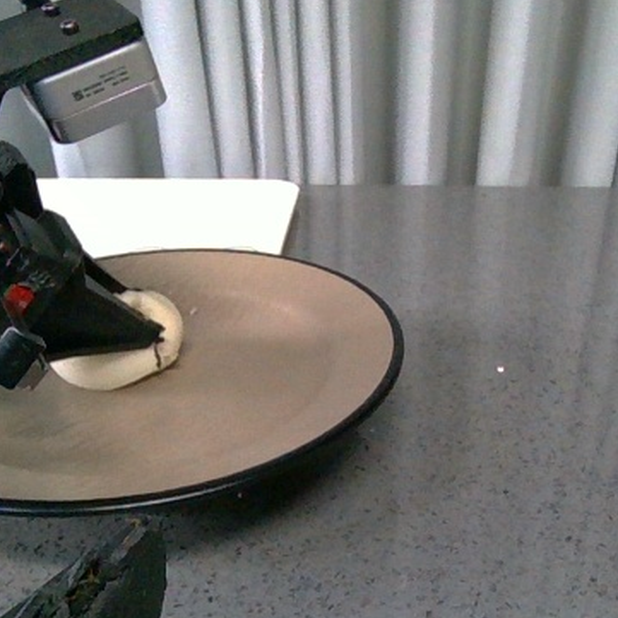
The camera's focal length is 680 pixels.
How much approach distance remains between the fingertips and the beige plate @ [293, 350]? -> 220 millimetres
Determine the left-right offset of the beige plate from the fingertips. -> left 47 millimetres
